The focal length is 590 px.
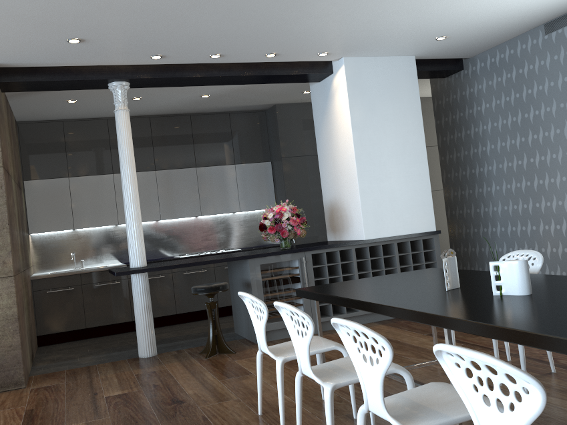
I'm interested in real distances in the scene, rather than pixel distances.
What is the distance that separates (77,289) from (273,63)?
12.6 feet

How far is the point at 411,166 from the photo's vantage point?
687cm

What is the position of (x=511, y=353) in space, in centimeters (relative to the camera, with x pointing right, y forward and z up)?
(180, 473, -111)

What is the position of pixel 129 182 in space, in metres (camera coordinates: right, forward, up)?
(-1.62, 6.15, 0.31)

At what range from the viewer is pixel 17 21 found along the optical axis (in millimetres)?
4479

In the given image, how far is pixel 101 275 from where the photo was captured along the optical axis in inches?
306

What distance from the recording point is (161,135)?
8.56 meters

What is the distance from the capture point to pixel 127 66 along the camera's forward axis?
608cm

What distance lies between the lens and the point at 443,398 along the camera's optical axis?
2440 mm

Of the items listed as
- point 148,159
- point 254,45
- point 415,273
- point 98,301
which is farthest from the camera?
point 148,159

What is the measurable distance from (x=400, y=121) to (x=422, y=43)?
89cm

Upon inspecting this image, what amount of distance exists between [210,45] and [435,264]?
3.59 m

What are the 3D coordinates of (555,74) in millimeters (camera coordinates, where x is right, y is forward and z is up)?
(2816, 6212, 1431)

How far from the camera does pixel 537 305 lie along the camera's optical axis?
8.85 ft

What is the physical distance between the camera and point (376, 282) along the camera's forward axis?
4252 mm

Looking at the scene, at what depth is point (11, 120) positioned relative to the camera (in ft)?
23.1

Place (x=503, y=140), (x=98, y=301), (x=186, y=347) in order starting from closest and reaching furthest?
1. (x=186, y=347)
2. (x=503, y=140)
3. (x=98, y=301)

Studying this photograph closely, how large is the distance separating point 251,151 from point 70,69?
3585mm

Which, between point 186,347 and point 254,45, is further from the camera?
point 186,347

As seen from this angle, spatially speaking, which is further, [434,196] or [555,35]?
[434,196]

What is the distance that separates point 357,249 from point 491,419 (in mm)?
5216

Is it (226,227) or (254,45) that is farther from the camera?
(226,227)

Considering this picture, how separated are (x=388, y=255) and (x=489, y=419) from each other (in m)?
5.19
